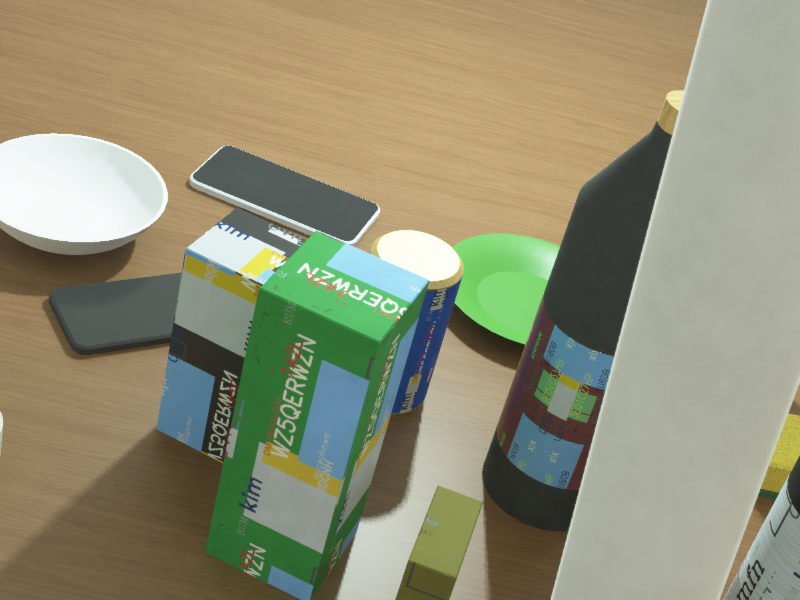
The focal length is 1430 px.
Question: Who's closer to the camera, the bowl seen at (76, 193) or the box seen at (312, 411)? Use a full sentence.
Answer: Between the bowl seen at (76, 193) and the box seen at (312, 411), the one that comes first in depth is the box.

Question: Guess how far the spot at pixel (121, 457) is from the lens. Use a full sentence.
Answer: The camera is separated from the spot at pixel (121, 457) by 934 mm.

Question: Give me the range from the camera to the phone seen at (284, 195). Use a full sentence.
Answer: In this image, the depth of the phone seen at (284, 195) is roughly 1210 mm.

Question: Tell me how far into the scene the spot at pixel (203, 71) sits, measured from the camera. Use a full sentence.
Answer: Measured from the camera, the spot at pixel (203, 71) is 1365 mm away.

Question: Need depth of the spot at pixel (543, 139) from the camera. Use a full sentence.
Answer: The estimated depth of the spot at pixel (543, 139) from the camera is 1407 mm.

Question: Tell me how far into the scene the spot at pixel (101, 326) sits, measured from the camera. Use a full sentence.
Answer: In this image, the depth of the spot at pixel (101, 326) is roughly 1022 mm.

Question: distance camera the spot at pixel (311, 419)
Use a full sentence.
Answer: The distance from the camera to the spot at pixel (311, 419) is 795 mm.

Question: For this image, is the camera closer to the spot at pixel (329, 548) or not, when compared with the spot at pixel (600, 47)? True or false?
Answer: true

